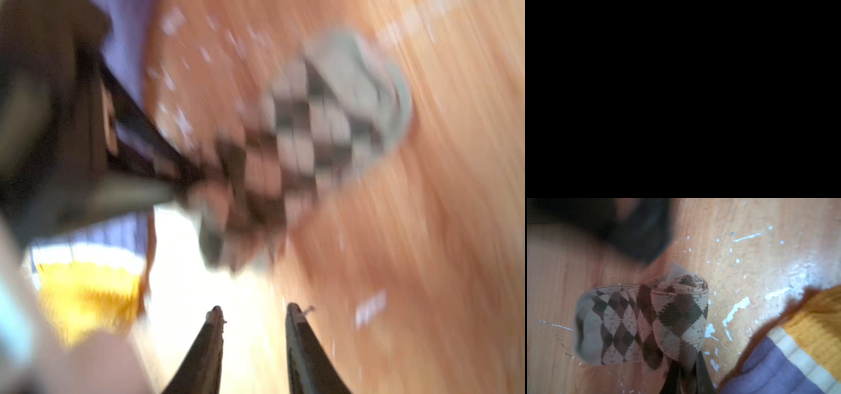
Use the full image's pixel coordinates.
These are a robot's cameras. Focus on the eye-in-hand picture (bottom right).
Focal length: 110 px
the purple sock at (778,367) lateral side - right
